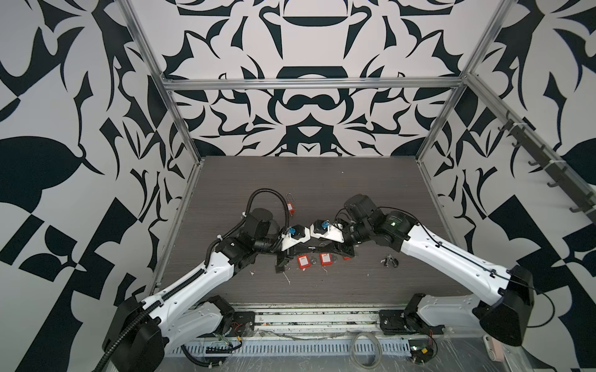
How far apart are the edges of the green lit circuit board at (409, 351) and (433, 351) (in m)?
0.069
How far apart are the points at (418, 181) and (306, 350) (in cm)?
90.6
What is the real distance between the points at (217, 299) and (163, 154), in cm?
66.0
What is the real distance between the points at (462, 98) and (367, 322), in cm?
95.6
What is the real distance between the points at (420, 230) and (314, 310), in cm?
48.0
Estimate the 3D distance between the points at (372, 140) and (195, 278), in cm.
103.8
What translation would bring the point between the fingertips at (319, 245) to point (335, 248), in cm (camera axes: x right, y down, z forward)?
3.5, -1.6, -8.3
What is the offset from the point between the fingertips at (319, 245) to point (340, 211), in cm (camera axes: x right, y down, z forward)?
5.0, -11.5, -8.6
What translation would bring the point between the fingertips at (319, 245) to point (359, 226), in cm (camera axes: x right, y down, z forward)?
9.6, -8.0, -10.7
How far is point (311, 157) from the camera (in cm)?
125.9
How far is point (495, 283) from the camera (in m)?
0.419
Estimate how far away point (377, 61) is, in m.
0.914
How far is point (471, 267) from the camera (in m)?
0.445
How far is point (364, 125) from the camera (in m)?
1.146
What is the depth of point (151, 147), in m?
0.916
